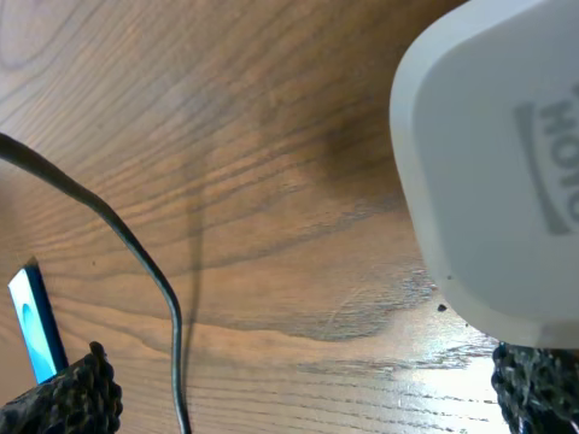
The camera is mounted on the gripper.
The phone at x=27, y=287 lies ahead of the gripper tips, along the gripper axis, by 8.1 in.
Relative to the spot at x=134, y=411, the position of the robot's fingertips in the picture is higher.
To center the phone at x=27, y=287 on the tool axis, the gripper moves 9.1 in left and 4.9 in down.
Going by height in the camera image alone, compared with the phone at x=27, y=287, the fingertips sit lower.
